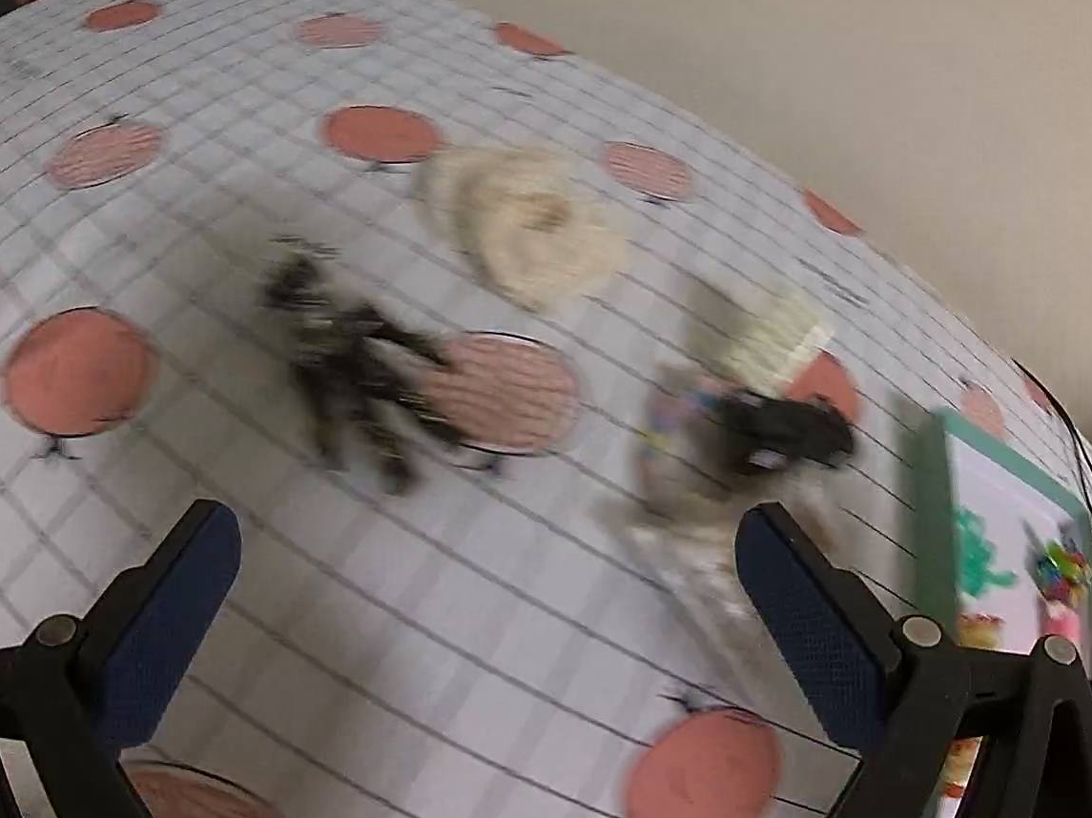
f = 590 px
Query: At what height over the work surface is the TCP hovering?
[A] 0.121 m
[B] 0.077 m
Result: B
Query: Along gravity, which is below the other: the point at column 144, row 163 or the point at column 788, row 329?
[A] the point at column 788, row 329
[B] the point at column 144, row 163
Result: B
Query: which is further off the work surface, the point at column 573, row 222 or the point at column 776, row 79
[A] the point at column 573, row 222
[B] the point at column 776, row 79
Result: B
